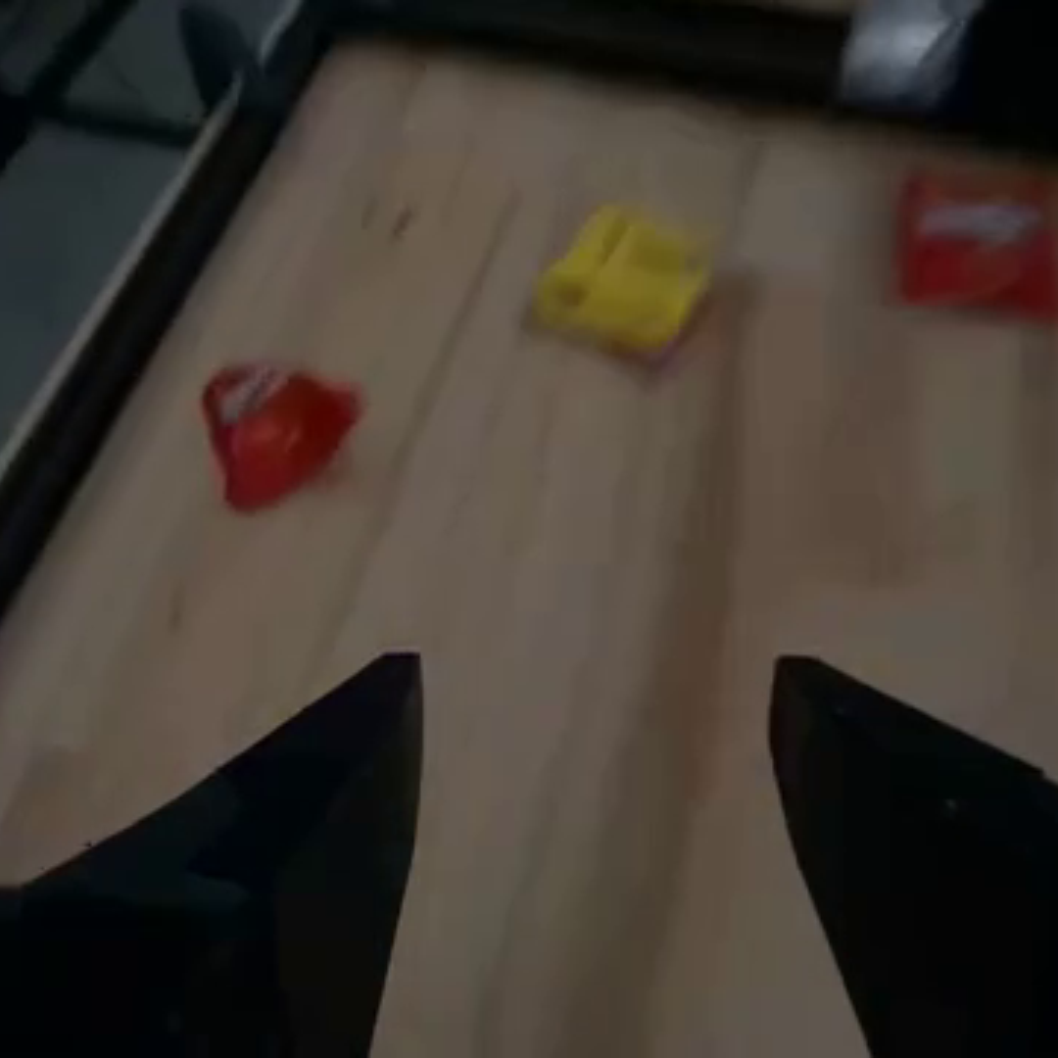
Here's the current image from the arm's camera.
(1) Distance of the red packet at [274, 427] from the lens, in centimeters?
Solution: Its depth is about 39.4 cm.
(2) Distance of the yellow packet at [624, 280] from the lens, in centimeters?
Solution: Its depth is about 44.0 cm.
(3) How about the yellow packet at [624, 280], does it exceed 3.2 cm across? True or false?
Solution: true
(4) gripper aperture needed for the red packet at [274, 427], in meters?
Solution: I'd put it at 0.063 m.
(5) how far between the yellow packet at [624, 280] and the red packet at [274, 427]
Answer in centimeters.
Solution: Approximately 17.3 cm.
